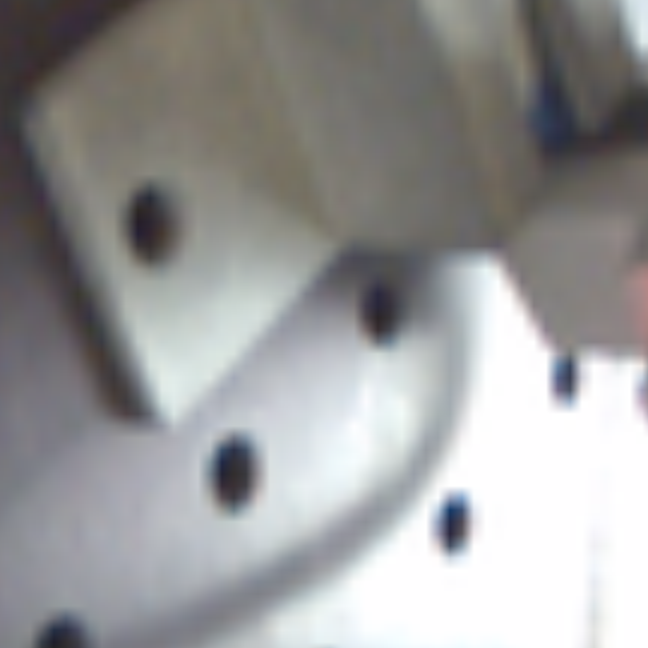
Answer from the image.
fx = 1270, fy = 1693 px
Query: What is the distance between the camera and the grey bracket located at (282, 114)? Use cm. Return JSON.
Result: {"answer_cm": 13.6}
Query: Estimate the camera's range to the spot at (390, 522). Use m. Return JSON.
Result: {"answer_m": 0.154}
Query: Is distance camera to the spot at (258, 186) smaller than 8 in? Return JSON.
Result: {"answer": true}
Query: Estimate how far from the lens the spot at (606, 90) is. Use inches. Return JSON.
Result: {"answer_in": 5.2}
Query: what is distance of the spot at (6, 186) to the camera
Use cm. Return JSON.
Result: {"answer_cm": 12.0}
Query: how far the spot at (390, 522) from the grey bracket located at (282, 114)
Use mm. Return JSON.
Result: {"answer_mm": 42}
